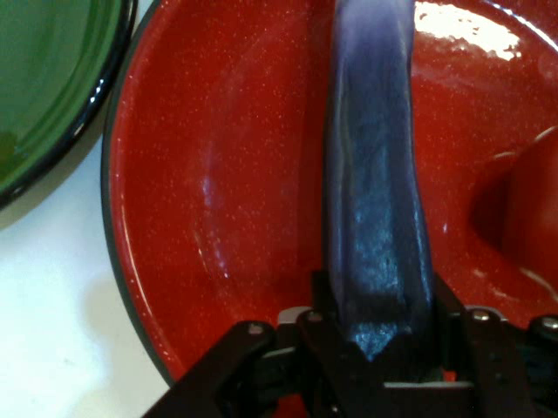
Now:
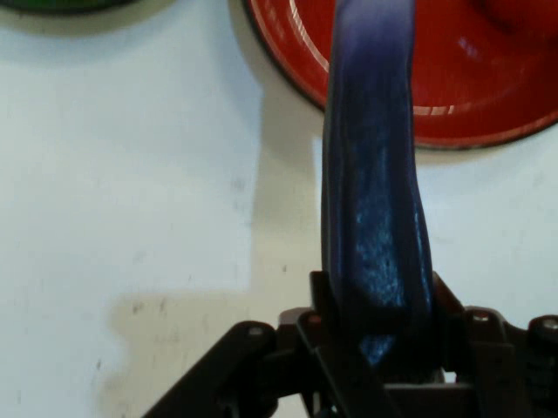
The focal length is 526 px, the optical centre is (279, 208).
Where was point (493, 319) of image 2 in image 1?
on the gripper
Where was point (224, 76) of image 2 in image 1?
[90, 338]
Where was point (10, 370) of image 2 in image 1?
out of view
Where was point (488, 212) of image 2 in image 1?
out of view
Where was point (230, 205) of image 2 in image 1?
out of view
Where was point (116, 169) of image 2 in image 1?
out of view
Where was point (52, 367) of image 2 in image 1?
out of view
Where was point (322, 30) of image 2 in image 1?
[248, 271]
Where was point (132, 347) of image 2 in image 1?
out of view
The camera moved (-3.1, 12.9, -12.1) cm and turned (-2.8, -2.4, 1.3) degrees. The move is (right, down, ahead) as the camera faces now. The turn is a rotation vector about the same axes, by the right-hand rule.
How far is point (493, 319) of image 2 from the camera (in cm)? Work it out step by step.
In image 1: it moves with the camera, so can't triangulate
Estimated depth ≈ 13.6 cm
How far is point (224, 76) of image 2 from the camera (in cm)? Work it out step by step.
In image 1: (90, 338)
Lens distortion: small
Without the rotation = (90, 338) rotated by (2.8, 2.4, -1.3) degrees = (119, 313)
Parallax in y = 313 - 76 = 237 px
Pixels from centre = 313 - 208 = 105 px
Depth = (focal length * move down - pixels from centre * move ahead) / parallax = (526 * 12.9 - 105 * (-12.1)) / 237 = (6785.4 - (-1270.5)) / 237 = 8055.9 / 237 = 34.0 cm
